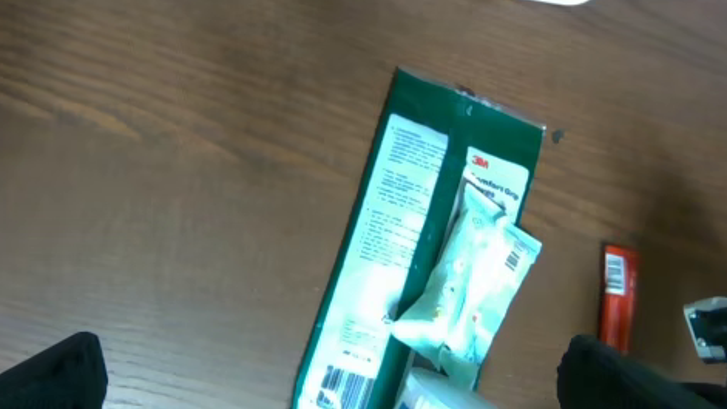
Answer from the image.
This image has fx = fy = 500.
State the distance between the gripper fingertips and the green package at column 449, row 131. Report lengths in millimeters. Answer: approx 338 millimeters
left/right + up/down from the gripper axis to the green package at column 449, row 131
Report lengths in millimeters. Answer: 100 millimeters right / 69 millimeters down
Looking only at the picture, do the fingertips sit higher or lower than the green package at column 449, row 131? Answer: lower
